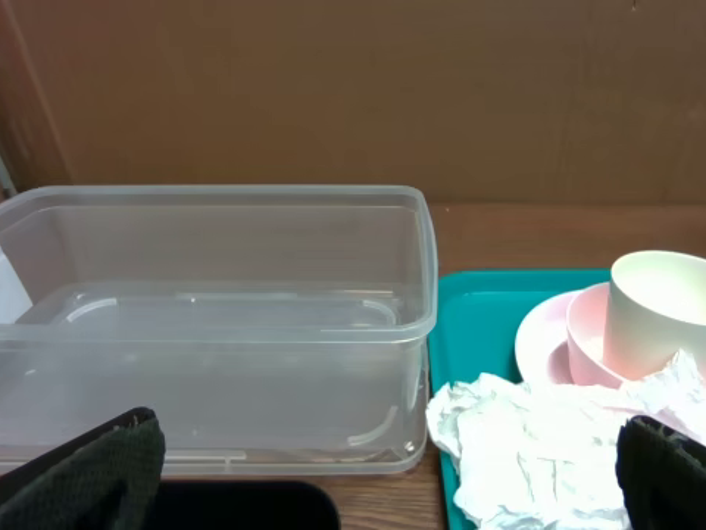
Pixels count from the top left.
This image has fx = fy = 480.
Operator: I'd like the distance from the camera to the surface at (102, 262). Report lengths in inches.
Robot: 16.8 inches.
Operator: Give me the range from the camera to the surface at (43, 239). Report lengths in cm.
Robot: 40.1 centimetres.
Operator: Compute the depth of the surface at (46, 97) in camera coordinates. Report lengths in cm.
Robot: 60.1 centimetres.
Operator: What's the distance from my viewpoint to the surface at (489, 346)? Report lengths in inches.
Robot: 14.1 inches.
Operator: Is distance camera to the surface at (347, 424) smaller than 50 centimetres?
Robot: Yes.
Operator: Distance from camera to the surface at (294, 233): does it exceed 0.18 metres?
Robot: Yes.
